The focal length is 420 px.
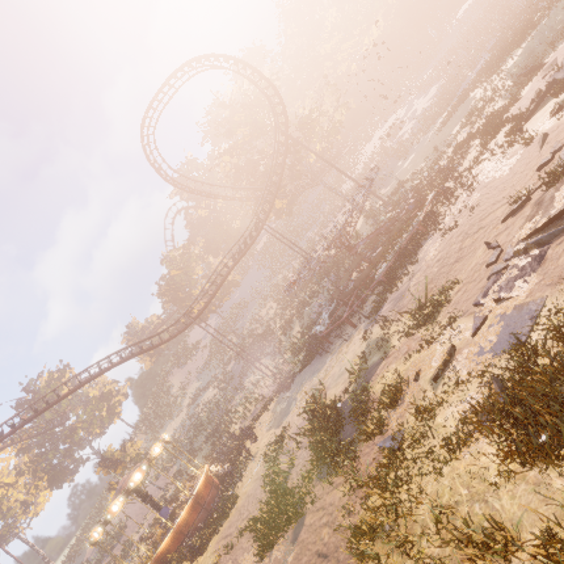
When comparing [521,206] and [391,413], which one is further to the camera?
[521,206]

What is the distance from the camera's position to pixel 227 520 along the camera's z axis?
67.4 feet

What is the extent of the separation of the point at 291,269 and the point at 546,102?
44.1 metres

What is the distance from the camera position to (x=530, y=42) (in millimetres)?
27066

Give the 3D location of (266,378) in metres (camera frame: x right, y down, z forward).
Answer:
(-1.51, 8.71, 38.22)

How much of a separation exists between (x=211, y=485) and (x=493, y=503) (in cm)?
2484

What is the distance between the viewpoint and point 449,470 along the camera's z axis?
7.82m

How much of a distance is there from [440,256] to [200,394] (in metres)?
48.9

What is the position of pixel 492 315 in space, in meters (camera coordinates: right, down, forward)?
(5.46, 0.86, 11.49)

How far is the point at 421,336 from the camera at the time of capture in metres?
14.0

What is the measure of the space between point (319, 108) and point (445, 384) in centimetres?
4301

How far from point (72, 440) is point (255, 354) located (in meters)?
27.3

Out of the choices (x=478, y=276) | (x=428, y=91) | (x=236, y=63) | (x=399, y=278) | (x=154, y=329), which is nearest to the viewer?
(x=478, y=276)

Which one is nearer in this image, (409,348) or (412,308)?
(409,348)

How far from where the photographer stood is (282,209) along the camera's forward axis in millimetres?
49319

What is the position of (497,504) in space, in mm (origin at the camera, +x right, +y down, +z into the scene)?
(3077, 3197, 6357)

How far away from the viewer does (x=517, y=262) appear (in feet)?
38.7

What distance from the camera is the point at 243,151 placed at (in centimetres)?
4596

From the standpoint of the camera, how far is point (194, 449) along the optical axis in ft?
141

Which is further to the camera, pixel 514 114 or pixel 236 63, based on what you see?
pixel 236 63

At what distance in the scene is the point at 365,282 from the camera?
27.3 metres

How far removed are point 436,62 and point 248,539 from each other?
71.4m

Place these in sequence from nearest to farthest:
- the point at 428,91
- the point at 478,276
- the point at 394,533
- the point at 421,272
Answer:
the point at 394,533 → the point at 478,276 → the point at 421,272 → the point at 428,91
